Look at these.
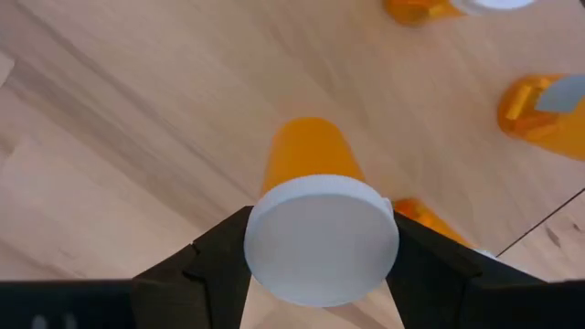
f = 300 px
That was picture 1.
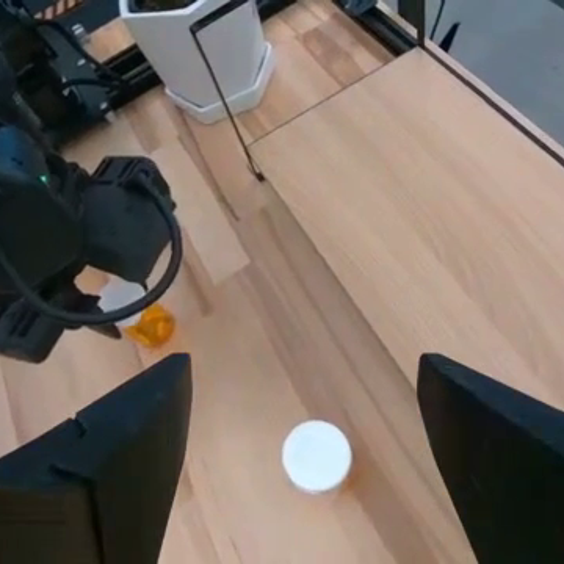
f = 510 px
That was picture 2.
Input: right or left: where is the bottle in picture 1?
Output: Right.
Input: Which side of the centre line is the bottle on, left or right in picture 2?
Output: Left.
